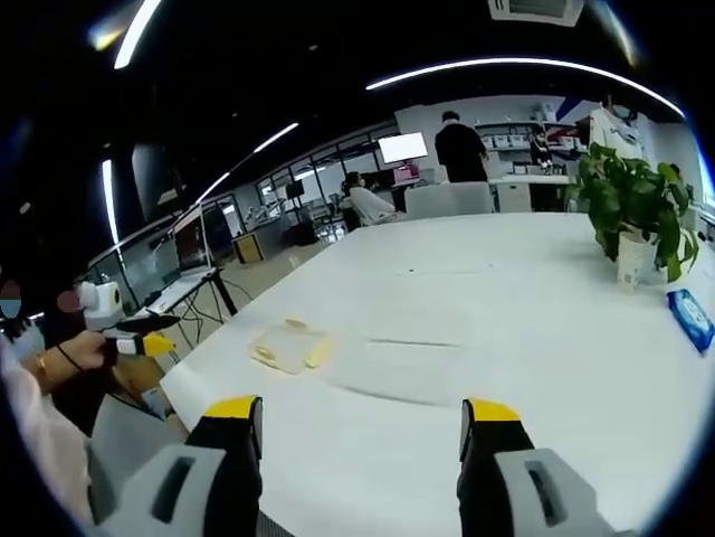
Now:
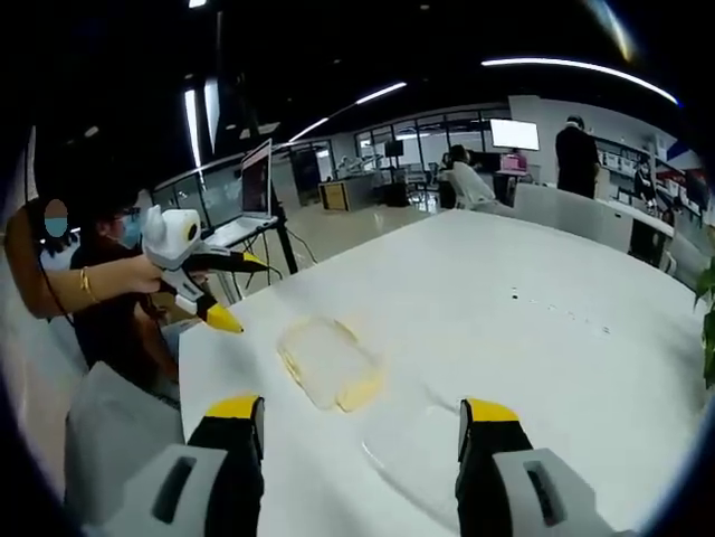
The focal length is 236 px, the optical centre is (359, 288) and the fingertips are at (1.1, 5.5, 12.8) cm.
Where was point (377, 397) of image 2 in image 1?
[332, 353]
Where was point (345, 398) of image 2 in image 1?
[311, 360]
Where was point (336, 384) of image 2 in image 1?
[301, 356]
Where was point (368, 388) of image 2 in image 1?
[324, 350]
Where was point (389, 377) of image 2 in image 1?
[336, 340]
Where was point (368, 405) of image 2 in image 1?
[327, 359]
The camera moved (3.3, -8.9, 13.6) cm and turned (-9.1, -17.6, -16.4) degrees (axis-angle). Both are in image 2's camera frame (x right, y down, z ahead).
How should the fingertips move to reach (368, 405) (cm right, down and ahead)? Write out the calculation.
In image 1: (327, 359)
Lens distortion: too large to triangulate
Estimated depth ≈ 26.2 cm
Right of the camera ≈ 1.0 cm
Down from the camera ≈ 14.2 cm
From the fingertips = (right, down, depth) - fingertips = (1.0, 14.2, 26.2) - (1.1, 5.5, 12.8) = (-0.1, 8.7, 13.4) cm
Is that point where the fingertips would close? no
